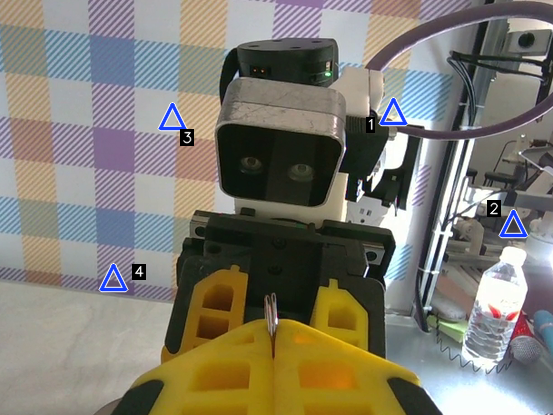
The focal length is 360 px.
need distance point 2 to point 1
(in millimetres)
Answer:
approx. 842 mm
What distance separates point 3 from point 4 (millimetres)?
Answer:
approx. 402 mm
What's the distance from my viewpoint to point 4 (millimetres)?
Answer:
approx. 827 mm
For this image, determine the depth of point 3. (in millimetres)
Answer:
approx. 718 mm
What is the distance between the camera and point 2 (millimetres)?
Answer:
approx. 1241 mm
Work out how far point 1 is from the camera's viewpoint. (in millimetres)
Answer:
approx. 697 mm
